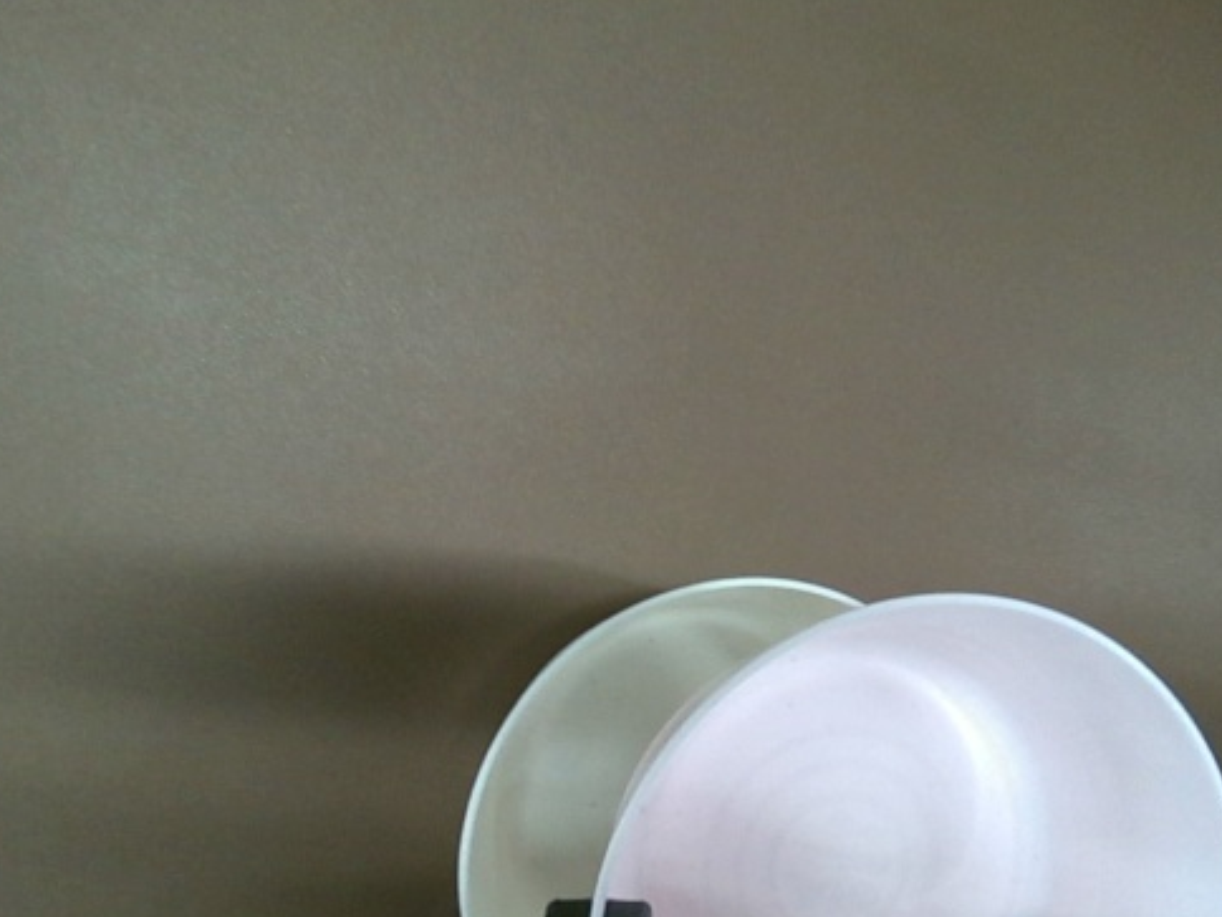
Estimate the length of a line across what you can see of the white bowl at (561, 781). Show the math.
Real size ≈ 10.5 cm
Edges: (461, 909), (751, 579)
Apparent size = √((751 − 461)² + (909 − 579)²) = 439 px
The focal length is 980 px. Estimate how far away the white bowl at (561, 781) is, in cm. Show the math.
Distance = focal length × real size ÷ apparent size = 980 × 10.5 ÷ 439 = 23.4 cm
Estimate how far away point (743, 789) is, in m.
0.191
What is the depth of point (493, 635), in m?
0.229
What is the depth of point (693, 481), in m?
0.237
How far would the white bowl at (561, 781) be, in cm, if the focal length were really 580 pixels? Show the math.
Distance = focal length × real size ÷ apparent size = 580 × 10.5 ÷ 439 = 13.9 cm
